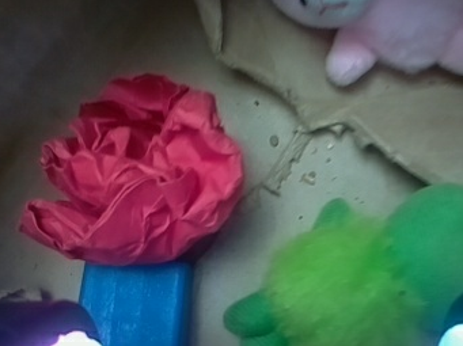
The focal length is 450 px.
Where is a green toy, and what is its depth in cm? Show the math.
Location: (345, 304)
Endpoints: (315, 224), (422, 343)
Apparent span = √((422 - 315)² + (343 - 224)²) = 160 px
True span ≈ 3.9 cm
Depth = focal length · true span / apparent span = 450 · 3.9 / 160 = 11.0 cm
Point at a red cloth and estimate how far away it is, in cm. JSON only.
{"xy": [150, 174], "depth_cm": 9.8}
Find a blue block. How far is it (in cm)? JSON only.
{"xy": [137, 304], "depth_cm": 12.1}
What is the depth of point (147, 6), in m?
0.149
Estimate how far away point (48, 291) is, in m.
0.141
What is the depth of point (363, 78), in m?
0.145
